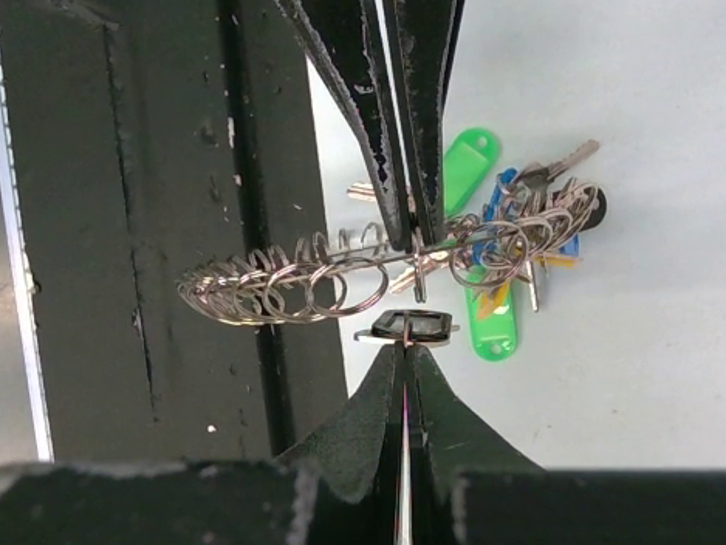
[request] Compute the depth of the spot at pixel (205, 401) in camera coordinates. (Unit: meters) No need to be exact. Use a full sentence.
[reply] The spot at pixel (205, 401) sits 0.32 meters from the camera.
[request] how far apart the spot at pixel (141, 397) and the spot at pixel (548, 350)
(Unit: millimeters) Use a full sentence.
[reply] The distance separating the spot at pixel (141, 397) and the spot at pixel (548, 350) is roughly 214 millimeters.
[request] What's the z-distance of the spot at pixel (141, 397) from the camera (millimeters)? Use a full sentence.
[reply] Seen from the camera, the spot at pixel (141, 397) lies at a depth of 327 millimeters.
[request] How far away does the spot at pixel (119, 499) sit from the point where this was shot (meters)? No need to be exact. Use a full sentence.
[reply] The spot at pixel (119, 499) sits 0.03 meters from the camera.
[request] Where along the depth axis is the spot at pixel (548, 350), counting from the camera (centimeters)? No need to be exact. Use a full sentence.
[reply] Measured from the camera, the spot at pixel (548, 350) is 30 centimeters away.
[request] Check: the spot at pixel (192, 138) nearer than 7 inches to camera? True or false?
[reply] False
